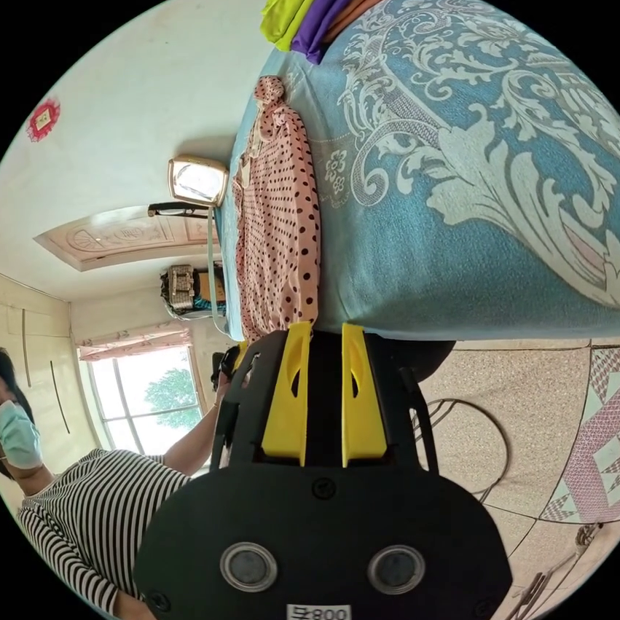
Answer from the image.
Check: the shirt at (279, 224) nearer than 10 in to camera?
no
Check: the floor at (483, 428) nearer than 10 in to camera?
no
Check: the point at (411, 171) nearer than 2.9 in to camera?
no
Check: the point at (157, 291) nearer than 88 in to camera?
no
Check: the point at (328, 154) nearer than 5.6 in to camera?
no
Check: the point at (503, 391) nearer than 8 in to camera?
no
